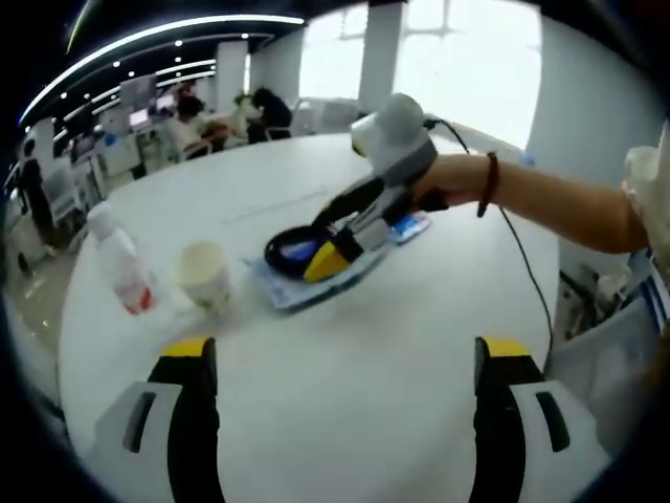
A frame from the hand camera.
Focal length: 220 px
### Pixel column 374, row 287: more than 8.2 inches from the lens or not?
yes

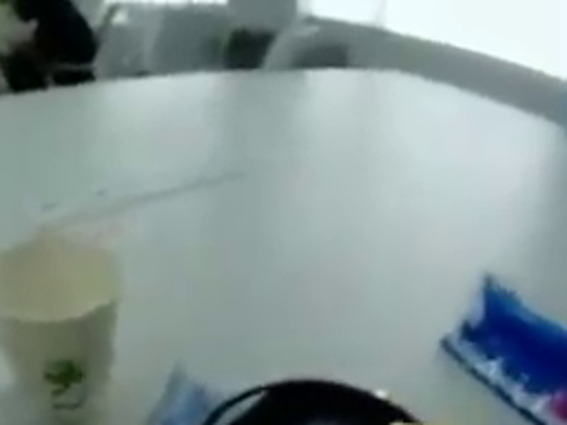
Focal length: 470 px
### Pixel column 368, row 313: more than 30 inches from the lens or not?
no

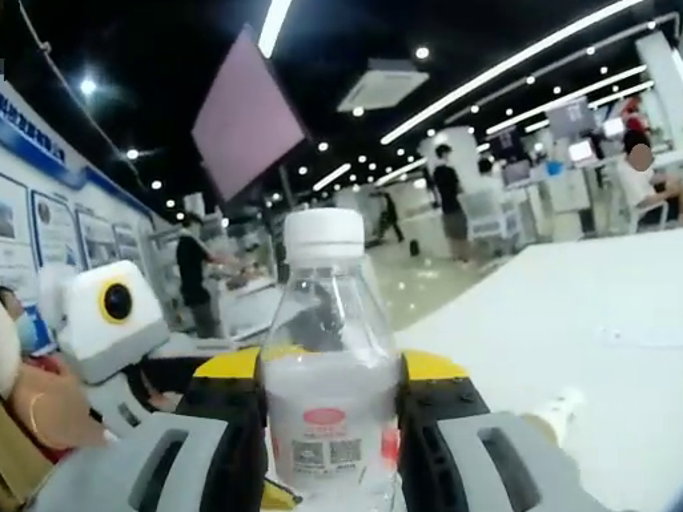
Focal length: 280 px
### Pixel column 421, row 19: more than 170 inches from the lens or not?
no

